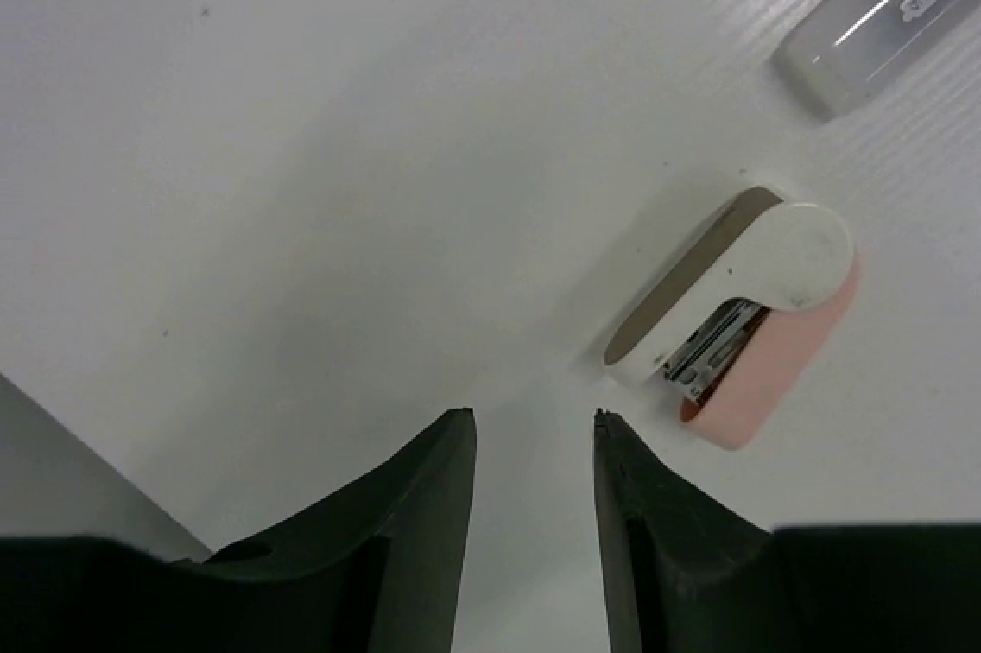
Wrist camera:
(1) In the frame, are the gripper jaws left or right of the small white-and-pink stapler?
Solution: Left.
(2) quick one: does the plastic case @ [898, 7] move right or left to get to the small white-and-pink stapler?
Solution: Left.
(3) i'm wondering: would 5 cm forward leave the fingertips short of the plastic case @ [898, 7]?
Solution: Yes.
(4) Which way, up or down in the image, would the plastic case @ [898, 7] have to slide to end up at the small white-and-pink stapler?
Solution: Down.
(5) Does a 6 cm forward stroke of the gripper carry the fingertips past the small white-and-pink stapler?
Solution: Yes.
